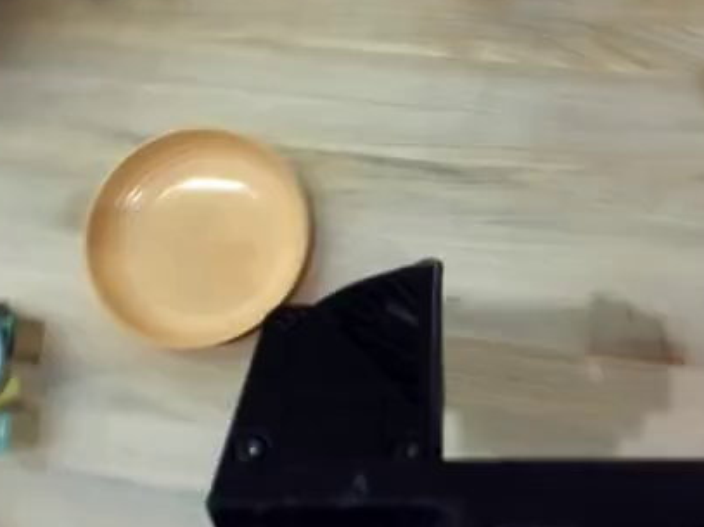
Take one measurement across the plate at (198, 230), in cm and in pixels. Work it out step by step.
Real span ≈ 18.0 cm
Opposite edges: (116, 317), (278, 155)
Span in the image = √((278 - 116)² + (317 - 155)²) = 229 px
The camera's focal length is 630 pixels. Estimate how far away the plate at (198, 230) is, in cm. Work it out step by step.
Distance = focal length × real span / span in the image = 630 × 18.0 / 229 = 49.5 cm
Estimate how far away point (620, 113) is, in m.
0.519
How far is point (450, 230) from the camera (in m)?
0.505
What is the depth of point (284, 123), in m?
0.537
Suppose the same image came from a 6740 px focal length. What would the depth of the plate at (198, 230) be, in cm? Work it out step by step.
Distance = focal length × real span / span in the image = 6740 × 18.0 / 229 = 529.8 cm
